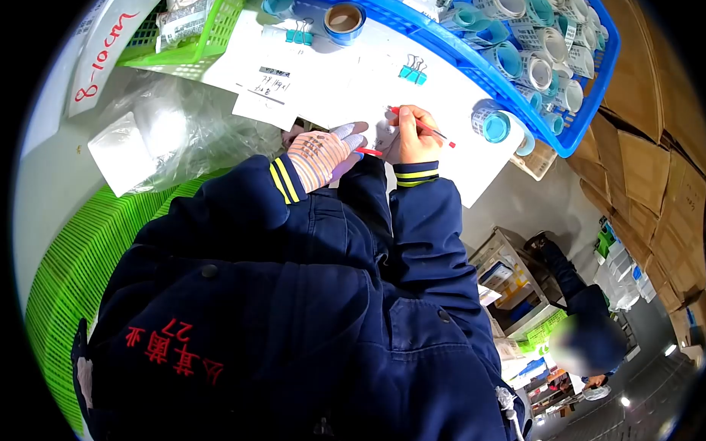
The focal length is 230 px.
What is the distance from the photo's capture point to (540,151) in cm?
68.9

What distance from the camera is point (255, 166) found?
0.849 feet

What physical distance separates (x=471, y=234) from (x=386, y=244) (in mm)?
1383

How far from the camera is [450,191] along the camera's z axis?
0.309 metres

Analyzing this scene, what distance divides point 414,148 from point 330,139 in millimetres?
118

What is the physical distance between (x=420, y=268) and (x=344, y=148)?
7.93 inches

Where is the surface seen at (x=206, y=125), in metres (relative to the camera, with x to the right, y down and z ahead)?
(-0.555, -0.364, 0.700)

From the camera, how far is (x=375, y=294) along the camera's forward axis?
0.607 ft

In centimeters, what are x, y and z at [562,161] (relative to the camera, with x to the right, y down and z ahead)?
(144.3, -44.9, 109.3)

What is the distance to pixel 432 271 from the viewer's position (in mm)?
318

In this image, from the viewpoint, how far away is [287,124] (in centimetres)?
34.4

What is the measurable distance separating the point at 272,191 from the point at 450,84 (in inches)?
12.71

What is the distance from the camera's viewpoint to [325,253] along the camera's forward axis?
1.081 feet

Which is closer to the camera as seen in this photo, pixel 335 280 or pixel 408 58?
pixel 335 280

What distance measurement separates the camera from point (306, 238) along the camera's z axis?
32.9cm

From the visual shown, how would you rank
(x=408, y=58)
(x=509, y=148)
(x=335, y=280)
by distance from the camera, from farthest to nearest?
(x=509, y=148) → (x=408, y=58) → (x=335, y=280)

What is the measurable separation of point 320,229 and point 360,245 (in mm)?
67

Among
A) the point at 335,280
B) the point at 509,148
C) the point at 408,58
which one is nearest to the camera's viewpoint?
the point at 335,280

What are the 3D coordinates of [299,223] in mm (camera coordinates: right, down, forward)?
(-81, 3, 346)

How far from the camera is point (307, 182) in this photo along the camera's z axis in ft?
1.011

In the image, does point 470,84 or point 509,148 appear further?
point 509,148

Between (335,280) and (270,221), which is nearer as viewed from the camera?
(335,280)

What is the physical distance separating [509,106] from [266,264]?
45.0 cm
